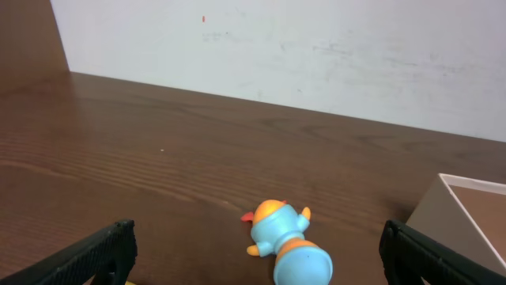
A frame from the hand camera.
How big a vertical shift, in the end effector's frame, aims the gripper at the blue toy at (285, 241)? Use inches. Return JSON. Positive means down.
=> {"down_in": 4.9}
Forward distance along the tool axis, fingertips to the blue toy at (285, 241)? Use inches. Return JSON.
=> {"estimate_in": 4.4}
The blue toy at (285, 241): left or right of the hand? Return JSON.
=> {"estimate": "right"}
